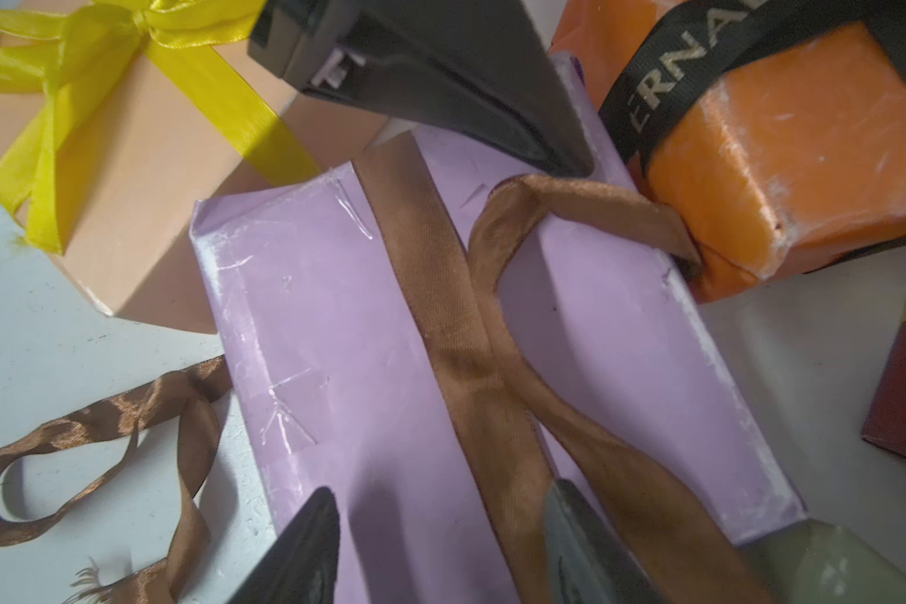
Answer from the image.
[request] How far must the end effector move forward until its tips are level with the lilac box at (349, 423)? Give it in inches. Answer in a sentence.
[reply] Along the gripper's pointing direction, the lilac box at (349, 423) lies ahead of the fingertips by 0.5 inches.
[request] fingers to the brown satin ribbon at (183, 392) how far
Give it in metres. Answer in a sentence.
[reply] The separation between the fingertips and the brown satin ribbon at (183, 392) measures 0.143 metres.
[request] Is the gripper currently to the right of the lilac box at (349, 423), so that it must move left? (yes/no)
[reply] yes
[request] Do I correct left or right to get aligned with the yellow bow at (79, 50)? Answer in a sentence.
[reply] In the photo, the yellow bow at (79, 50) is found to the left of the gripper.
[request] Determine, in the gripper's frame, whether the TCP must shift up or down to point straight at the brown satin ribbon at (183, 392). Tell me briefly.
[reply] It's down.
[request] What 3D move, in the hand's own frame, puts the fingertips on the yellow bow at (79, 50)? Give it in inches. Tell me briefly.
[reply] Shift 4.9 inches left, 3.7 inches up and 4.0 inches forward.
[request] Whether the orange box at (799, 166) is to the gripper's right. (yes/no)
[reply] yes
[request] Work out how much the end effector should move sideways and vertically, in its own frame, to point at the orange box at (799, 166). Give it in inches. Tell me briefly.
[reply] Move 4.1 inches right and 2.7 inches up.
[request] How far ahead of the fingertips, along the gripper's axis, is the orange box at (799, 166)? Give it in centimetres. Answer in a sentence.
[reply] Along where the gripper points, the separation between its tips and the orange box at (799, 166) is 4.5 centimetres.
